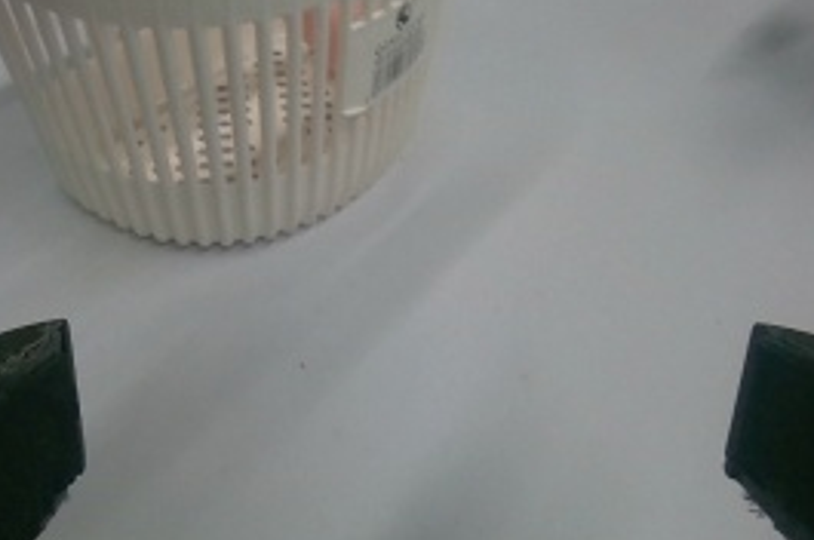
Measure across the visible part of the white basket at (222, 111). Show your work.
Real size ≈ 12.7 cm
Edge pixels: (19, 88), (422, 88)
Size in pixels = 422 - 19 = 403 px
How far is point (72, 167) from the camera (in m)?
0.210
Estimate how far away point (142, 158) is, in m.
0.194
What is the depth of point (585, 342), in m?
0.211
